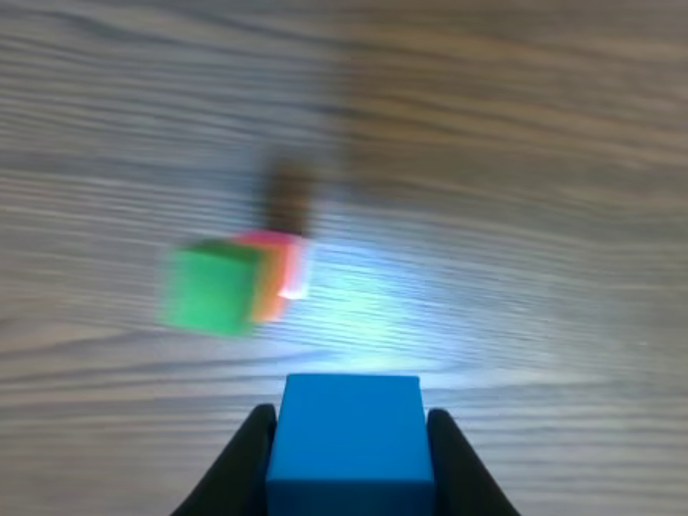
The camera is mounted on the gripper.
Operator: A curtain is lowered over the photo from its top edge. Which of the green cube seen at (216, 271) or the blue cube-shaped block seen at (348, 479) gets covered first?
Robot: The green cube.
Operator: In the picture, if the green cube seen at (216, 271) slid a little to the left, would the sideways gap between the green cube seen at (216, 271) and the blue cube-shaped block seen at (348, 479) widen?
Robot: Yes.
Operator: In the horizontal range covered by the green cube seen at (216, 271) and the blue cube-shaped block seen at (348, 479), is the green cube seen at (216, 271) at the right or left end?
Robot: Left.
Operator: A robot reported the blue cube-shaped block seen at (348, 479) as the less distant object compared with the green cube seen at (216, 271). Was that report accurate?
Robot: Yes.
